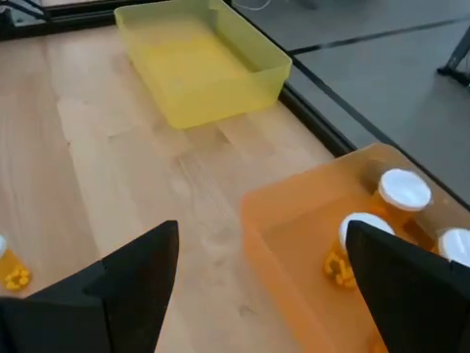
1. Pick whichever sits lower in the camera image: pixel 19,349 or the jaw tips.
pixel 19,349
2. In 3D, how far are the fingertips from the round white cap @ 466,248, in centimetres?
23.0
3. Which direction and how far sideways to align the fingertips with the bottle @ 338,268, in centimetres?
8.9 right
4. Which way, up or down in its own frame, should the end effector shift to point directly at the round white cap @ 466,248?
down
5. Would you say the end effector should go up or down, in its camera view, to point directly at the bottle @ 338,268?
down
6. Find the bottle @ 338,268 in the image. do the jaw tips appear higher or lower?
higher
